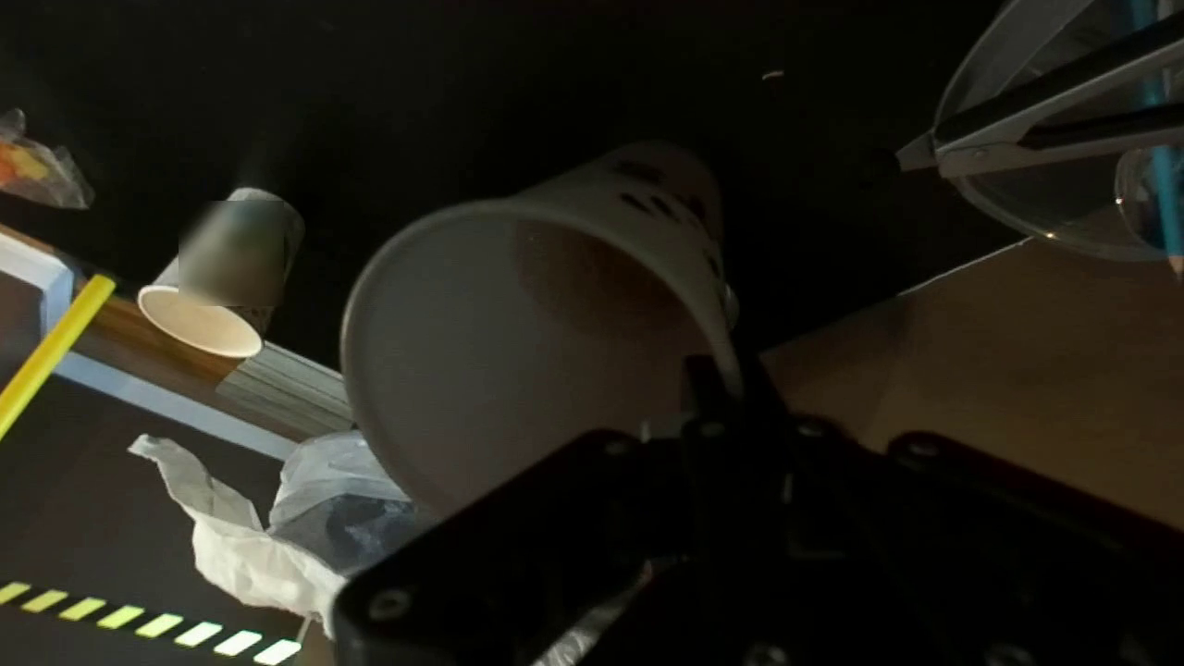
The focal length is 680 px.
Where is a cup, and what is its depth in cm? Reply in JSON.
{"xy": [211, 299], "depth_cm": 47.2}
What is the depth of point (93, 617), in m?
1.571
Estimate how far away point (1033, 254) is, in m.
0.431
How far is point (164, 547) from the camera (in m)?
2.509
